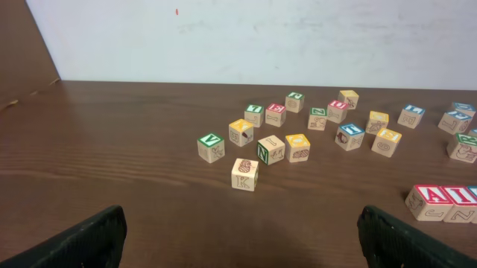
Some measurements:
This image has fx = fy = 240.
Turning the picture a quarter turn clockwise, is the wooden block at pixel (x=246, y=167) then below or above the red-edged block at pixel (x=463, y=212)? above
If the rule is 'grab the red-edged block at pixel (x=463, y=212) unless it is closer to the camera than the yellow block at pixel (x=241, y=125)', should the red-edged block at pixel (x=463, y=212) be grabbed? no
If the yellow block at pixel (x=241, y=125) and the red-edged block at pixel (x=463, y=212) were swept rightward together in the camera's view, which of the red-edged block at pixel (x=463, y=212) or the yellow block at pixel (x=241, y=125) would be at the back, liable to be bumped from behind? the yellow block
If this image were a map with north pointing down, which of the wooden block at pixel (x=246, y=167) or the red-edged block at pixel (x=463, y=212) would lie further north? the red-edged block
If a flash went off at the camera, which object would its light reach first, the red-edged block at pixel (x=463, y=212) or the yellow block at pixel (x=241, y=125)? the red-edged block
